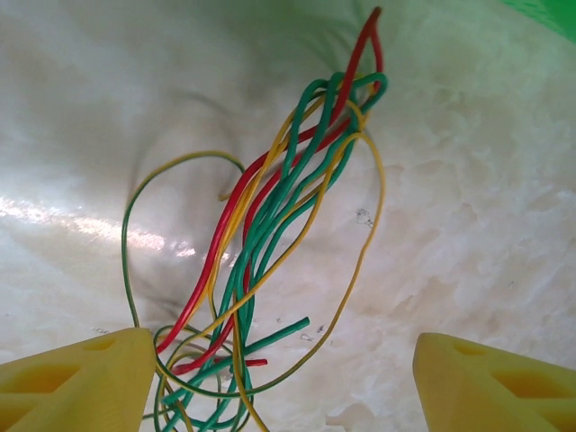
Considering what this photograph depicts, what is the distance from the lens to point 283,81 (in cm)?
13.4

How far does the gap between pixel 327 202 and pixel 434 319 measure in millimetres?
133

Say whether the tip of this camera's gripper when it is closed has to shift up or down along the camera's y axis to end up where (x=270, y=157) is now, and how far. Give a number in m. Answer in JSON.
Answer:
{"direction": "up", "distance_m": 0.058}

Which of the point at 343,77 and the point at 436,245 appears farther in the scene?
the point at 436,245

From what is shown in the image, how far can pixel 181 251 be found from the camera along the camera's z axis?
15.1 cm

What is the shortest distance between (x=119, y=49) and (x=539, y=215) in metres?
0.255

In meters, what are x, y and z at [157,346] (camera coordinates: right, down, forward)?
(-0.057, 0.058, 0.162)

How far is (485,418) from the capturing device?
63 mm

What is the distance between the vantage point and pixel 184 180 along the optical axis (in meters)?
0.138

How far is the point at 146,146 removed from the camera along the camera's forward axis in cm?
12.8

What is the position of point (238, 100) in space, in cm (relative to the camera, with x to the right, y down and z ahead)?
(-1.6, -4.4, 13.2)

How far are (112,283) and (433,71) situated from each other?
6.50 inches

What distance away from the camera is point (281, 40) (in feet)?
0.419

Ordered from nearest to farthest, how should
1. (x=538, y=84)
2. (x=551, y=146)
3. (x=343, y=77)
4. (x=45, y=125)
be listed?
1. (x=45, y=125)
2. (x=343, y=77)
3. (x=538, y=84)
4. (x=551, y=146)

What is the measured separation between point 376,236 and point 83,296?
0.459 ft

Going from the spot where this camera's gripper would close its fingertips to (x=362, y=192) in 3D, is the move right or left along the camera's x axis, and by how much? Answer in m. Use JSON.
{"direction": "right", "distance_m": 0.038}

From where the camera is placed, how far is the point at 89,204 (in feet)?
0.425

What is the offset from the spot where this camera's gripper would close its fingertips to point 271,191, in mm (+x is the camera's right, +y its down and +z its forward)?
(-5, -46, 54)

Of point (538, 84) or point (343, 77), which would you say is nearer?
point (343, 77)

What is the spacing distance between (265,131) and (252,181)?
2.0 cm

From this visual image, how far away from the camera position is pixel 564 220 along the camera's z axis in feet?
0.793

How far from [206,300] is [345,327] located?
0.089m

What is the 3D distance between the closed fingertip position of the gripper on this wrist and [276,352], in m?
0.112

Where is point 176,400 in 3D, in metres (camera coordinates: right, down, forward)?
(-0.053, 0.091, 0.176)

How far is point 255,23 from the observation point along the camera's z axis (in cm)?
12.2

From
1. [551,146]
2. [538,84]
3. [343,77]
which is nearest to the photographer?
[343,77]
